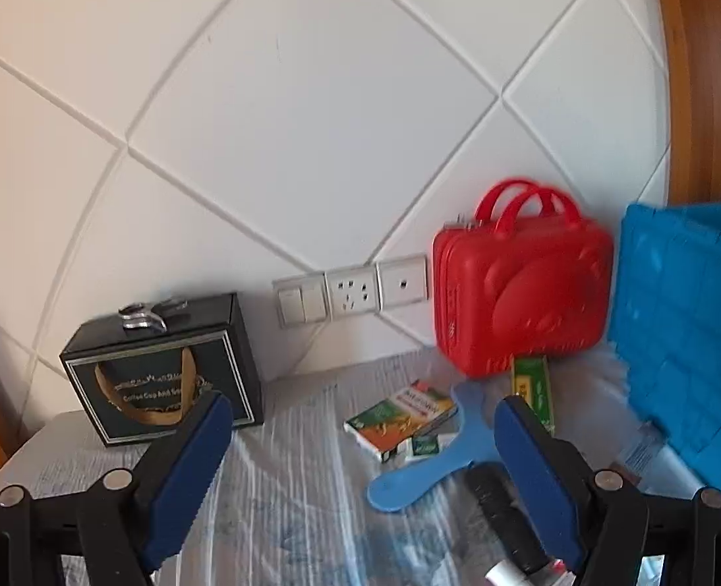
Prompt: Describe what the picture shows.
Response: A gripper reaches over a plastic-covered table against a white tiled wall, with a black gift box, a red case, a blue crate, a blue three-armed object and several small packages on it.

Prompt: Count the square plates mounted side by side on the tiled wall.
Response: There are three square plates on the wall.

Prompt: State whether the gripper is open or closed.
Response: It is open.

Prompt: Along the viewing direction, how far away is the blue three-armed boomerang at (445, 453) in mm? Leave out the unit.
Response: 462

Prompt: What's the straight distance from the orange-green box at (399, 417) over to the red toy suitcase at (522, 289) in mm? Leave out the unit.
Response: 247

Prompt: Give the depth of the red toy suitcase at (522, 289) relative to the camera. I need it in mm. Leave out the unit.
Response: 534

